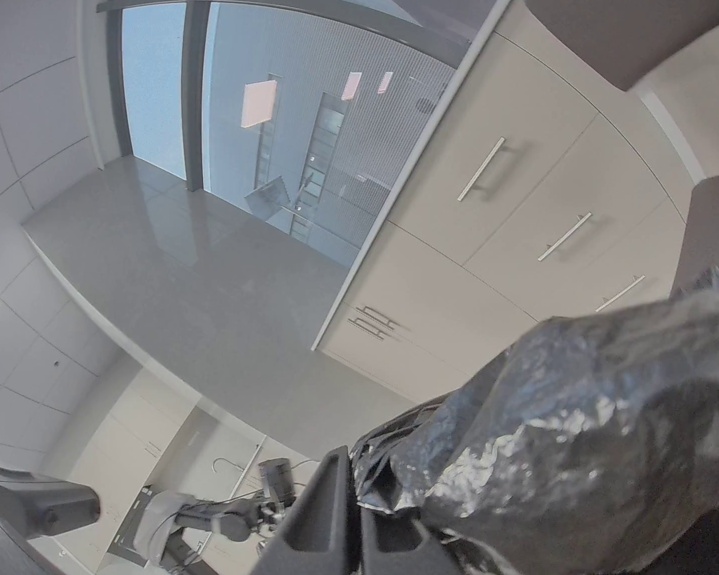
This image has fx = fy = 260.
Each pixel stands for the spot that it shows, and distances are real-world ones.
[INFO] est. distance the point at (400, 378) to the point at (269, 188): 120 cm.
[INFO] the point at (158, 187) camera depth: 142 cm.
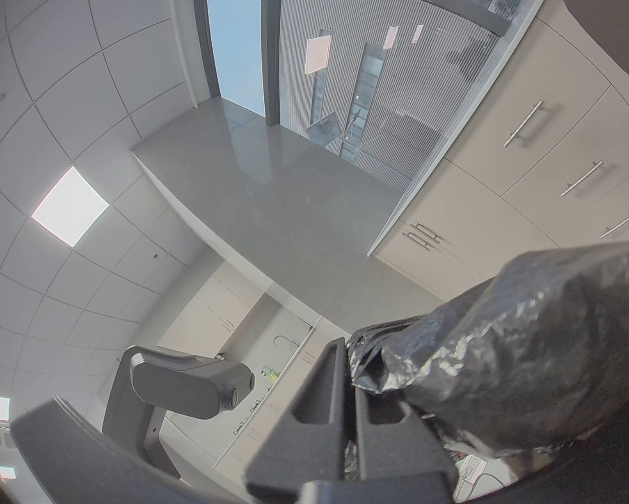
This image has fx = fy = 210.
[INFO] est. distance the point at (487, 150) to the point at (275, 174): 126 cm.
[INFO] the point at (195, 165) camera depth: 141 cm.
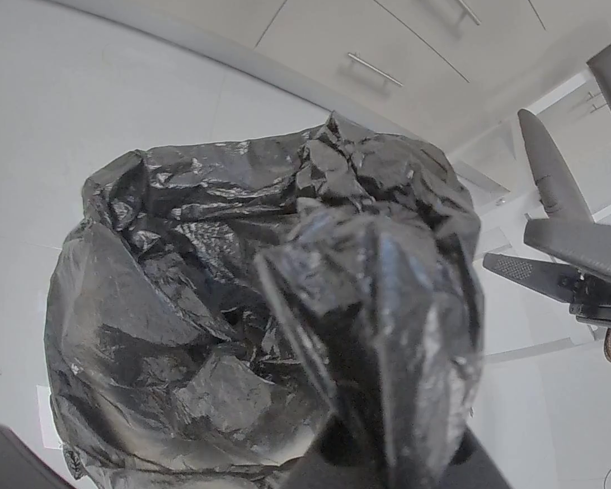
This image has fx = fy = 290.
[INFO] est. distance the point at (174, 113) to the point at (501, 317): 113 cm.
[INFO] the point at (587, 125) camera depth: 60 cm.
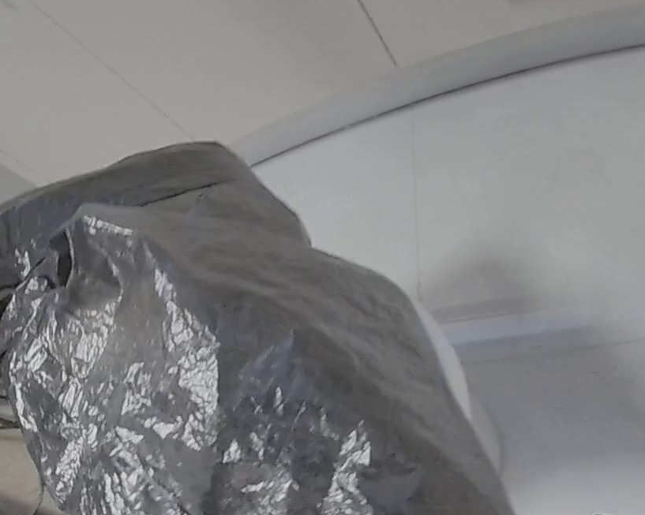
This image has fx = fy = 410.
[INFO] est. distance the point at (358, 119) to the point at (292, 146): 14 cm.
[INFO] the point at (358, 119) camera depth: 71 cm.
